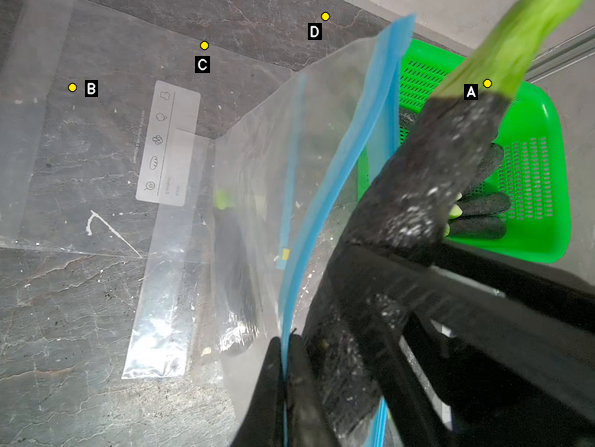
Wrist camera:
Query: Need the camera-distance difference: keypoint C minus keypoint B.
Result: The additional distance from the camera to keypoint C, beyond keypoint B, is 0.058 m.
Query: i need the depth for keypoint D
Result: Keypoint D is at a depth of 0.394 m.
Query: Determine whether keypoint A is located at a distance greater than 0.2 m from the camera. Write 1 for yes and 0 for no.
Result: 0
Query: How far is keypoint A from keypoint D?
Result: Measured point to point, keypoint A and keypoint D are 0.423 m apart.
